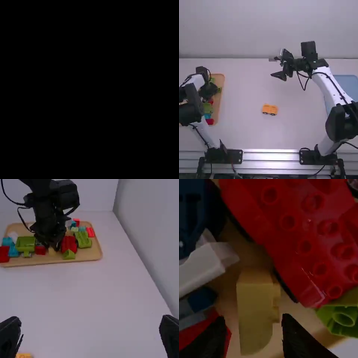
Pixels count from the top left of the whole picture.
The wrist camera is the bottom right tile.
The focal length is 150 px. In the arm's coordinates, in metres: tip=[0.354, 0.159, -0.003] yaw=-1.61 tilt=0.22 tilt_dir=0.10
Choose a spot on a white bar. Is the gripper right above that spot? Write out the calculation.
White bar: pixel (180, 276)
Going straight down, the gripper lands at: (254, 322)
Offset right in the picture ≈ -0.034 m
Offset up in the picture ≈ 0.037 m
Picture right, in the arm's axes = (cos(yaw), sin(yaw)) = (cos(-1.61), sin(-1.61)) = (-0.039, -0.999)
Picture up, in the arm's axes = (-sin(yaw), cos(yaw)) = (0.999, -0.039)
Move = offset right × picture right + offset up × picture up = -0.034 × (-0.039, -0.999) + 0.037 × (0.999, -0.039) = (0.038, 0.033) m
Goal = tip + move = (0.354, 0.159) + (0.038, 0.033) = (0.392, 0.192) m
Distance to move = √(0.038² + 0.033²) = 0.050 m
Lined up (within 0.02 m)? 0.050 ≥ 0.02, so no
